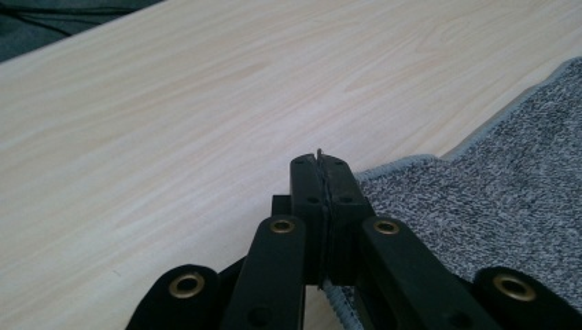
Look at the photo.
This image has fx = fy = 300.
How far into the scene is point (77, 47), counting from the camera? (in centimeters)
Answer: Around 24.4 cm.
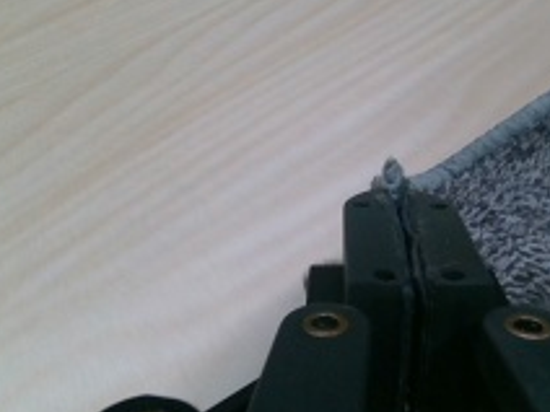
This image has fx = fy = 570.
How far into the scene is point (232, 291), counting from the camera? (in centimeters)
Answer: Around 17.8 cm.
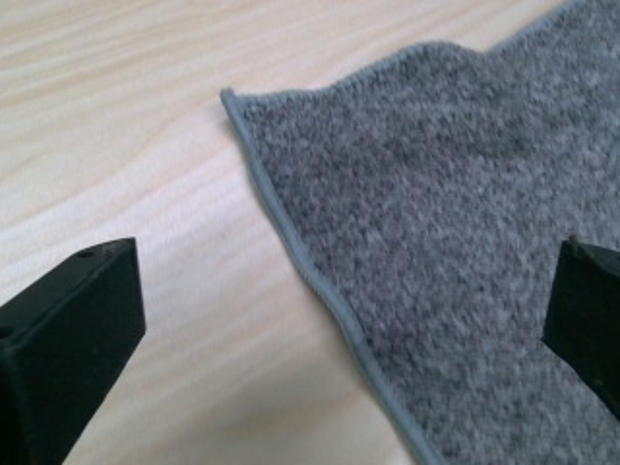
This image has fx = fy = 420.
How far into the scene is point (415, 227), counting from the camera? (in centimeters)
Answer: Around 16.2 cm.
